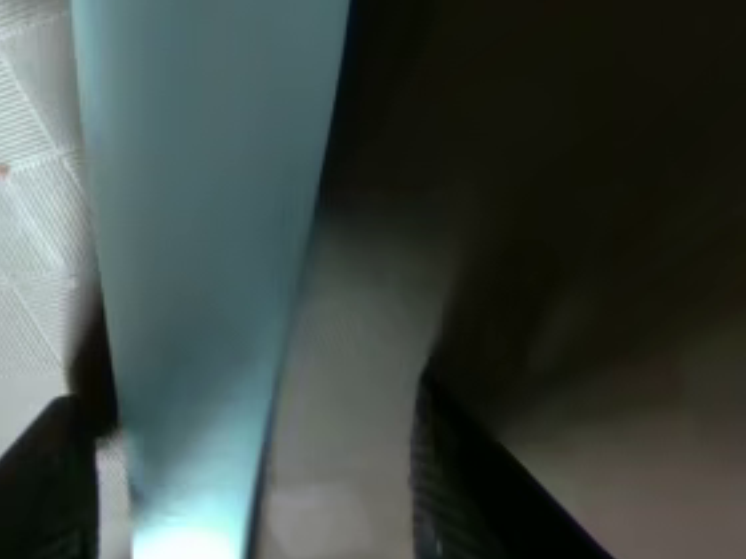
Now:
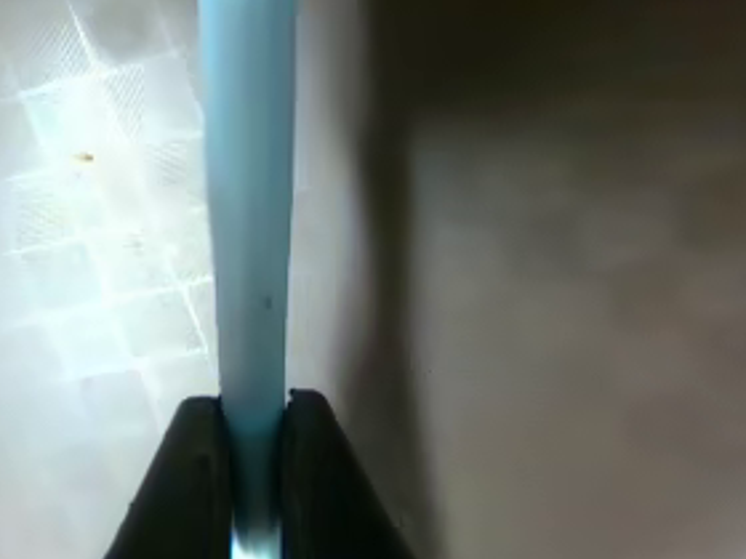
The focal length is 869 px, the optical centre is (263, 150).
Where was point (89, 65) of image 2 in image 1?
out of view
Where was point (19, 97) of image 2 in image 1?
out of view
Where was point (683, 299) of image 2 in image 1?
out of view
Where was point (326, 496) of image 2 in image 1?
on the gripper
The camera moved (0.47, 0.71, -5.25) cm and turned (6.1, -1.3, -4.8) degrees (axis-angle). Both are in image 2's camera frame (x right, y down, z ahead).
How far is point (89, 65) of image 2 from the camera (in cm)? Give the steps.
Same point in image 1: out of view, so can't triangulate
Depth ≈ 12.9 cm
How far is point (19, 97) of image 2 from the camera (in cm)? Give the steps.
Same point in image 1: out of view, so can't triangulate
Depth ≈ 13.2 cm
